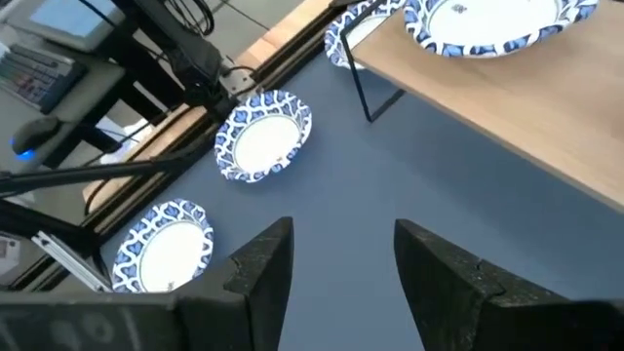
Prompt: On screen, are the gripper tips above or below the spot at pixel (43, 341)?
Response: above

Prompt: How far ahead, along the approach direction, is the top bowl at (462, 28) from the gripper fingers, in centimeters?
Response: 29.9 centimeters

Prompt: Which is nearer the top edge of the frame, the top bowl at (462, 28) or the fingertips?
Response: the top bowl at (462, 28)

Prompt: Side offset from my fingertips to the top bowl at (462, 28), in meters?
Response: right 0.159 meters

